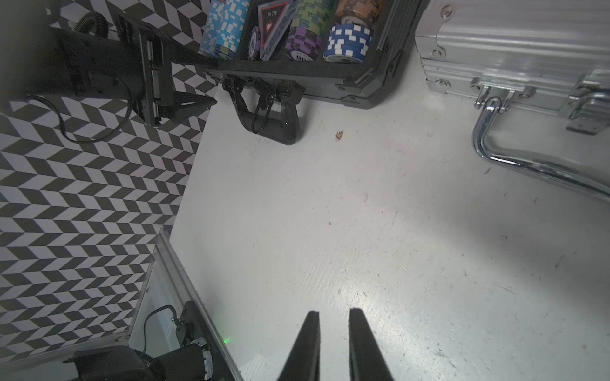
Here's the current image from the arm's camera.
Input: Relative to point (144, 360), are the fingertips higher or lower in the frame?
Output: higher
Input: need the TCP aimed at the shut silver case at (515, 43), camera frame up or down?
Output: up
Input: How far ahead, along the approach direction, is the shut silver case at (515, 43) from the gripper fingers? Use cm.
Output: 7.2
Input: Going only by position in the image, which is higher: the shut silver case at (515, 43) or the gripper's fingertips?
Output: the shut silver case at (515, 43)
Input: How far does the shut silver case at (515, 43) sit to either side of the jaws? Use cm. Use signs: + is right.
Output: +10.1
